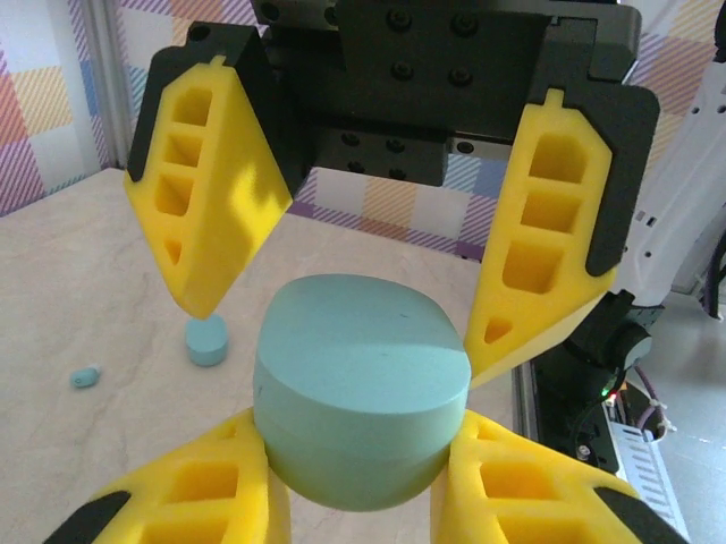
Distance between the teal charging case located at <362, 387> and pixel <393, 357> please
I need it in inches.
roughly 0.4 inches
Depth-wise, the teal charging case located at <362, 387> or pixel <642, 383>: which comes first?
Closer: the teal charging case located at <362, 387>
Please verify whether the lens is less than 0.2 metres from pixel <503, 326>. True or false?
true
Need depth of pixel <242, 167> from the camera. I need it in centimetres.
About 12.3 centimetres from the camera.
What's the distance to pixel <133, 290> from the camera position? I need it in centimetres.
Depth: 52.6 centimetres.
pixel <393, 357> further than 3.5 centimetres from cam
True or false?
true
